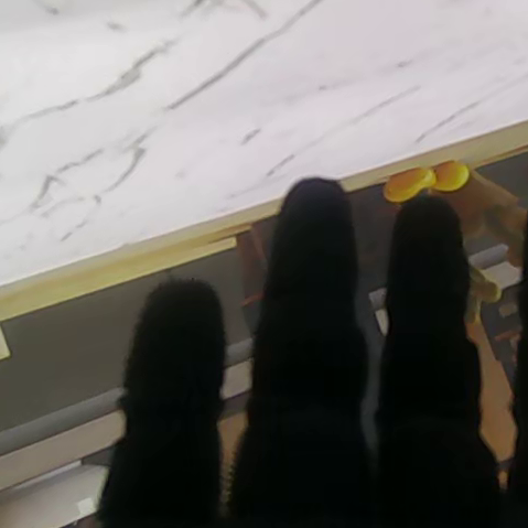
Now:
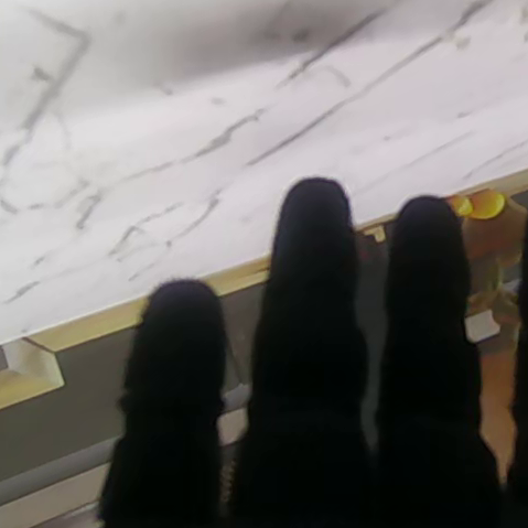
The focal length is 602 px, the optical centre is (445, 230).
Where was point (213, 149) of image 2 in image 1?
[123, 86]
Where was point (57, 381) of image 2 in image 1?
[3, 352]
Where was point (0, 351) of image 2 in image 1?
out of view
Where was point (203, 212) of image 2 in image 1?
[127, 162]
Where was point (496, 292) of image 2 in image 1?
hidden
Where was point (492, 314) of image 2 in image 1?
hidden
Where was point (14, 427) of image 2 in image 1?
out of view
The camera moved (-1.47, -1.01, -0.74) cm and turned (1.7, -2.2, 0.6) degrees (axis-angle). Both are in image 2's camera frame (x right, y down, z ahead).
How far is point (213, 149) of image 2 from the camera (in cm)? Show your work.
Match in image 1: (123, 86)
Lens distortion: small
With the camera's turn undone = (123, 86) rotated by (-1.7, 2.2, -0.6) degrees = (153, 111)
Disparity in x = 153 - 213 = -60 px
Pixels from centre = 153 - 445 = -292 px
Depth = (focal length · move right - pixels from centre · move ahead) / disparity = (602 · (-1.47) - (-292) · (-0.74)) / (-60) = (-884.94 - 216.08) / (-60) = -1101.02 / (-60) = 18.4 cm
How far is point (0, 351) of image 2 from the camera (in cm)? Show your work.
Match in image 1: out of view, so can't triangulate
Depth by eye ≈ 49.4 cm
